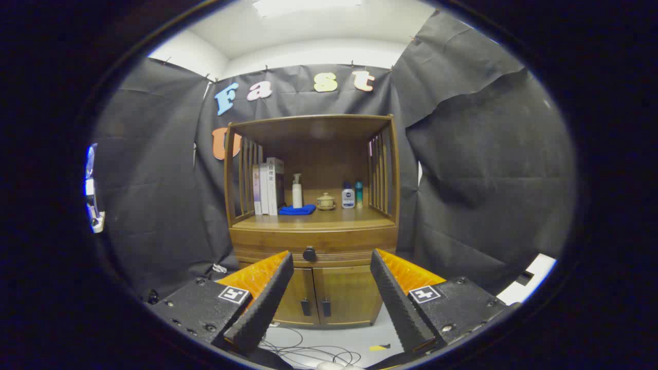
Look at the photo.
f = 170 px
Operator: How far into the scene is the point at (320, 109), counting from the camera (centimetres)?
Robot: 112.5 centimetres
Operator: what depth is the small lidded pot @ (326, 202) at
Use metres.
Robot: 0.738 metres
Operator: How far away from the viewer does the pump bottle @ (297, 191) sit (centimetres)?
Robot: 76.3 centimetres
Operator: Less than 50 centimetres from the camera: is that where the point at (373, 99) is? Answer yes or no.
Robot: No
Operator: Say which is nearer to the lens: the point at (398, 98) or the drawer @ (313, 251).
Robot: The drawer @ (313, 251)
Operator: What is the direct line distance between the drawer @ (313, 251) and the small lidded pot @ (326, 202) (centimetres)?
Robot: 33.1 centimetres
